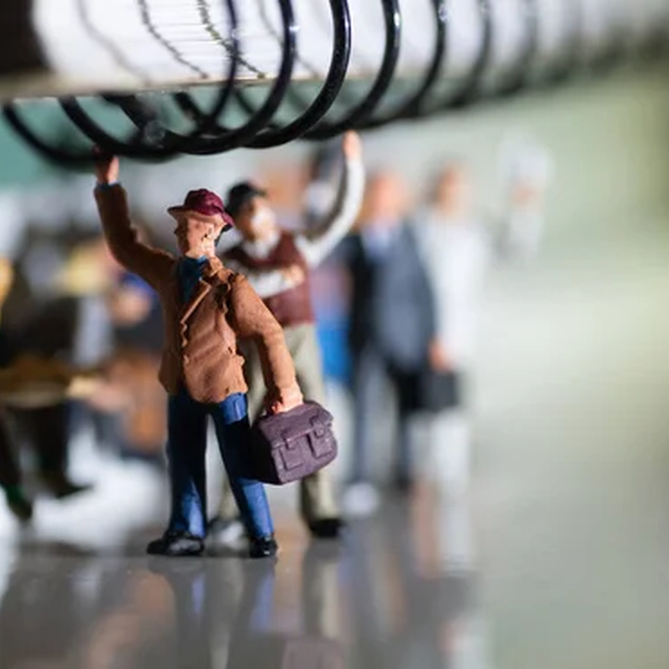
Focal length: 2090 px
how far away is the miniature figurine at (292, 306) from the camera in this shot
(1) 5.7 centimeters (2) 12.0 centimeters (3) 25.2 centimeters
(2)
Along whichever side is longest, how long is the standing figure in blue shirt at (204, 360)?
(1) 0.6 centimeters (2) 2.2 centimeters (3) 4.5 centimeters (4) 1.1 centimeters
(2)
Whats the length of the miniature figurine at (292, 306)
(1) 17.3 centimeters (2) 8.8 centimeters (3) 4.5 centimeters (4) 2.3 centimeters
(4)
